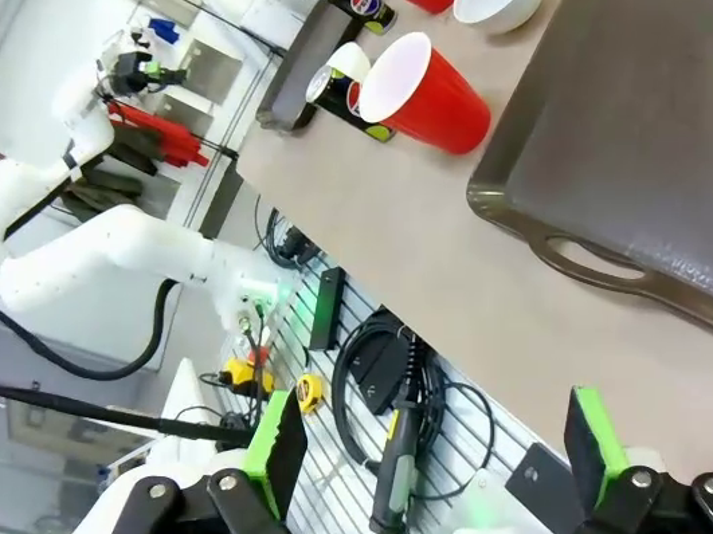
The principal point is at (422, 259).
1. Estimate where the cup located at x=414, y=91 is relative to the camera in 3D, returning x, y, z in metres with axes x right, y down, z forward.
(-0.007, -0.143, 0.399)
